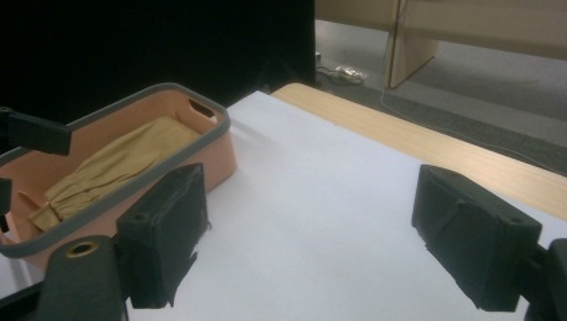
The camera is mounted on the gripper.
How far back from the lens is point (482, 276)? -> 6.8 cm
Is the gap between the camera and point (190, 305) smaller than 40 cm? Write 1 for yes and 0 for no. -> 1
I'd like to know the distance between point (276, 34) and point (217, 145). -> 122.1 cm
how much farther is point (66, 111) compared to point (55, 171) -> 59.3 cm
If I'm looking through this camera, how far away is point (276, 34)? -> 142.8 cm
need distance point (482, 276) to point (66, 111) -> 124.5 cm
